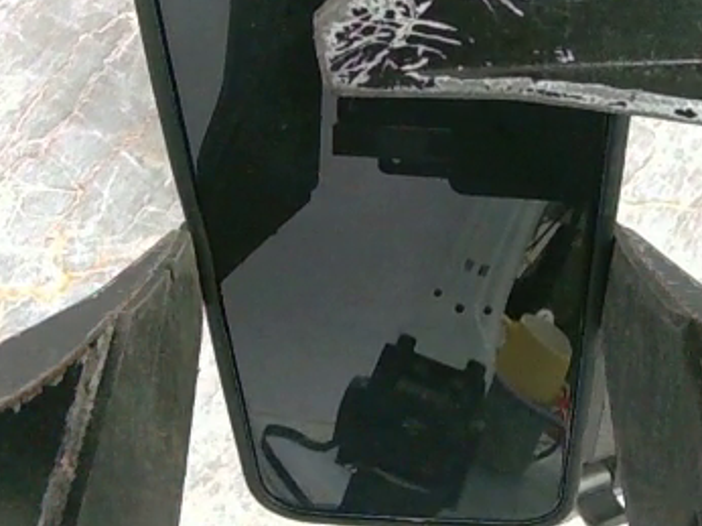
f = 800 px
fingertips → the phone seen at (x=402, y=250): 1.2 cm
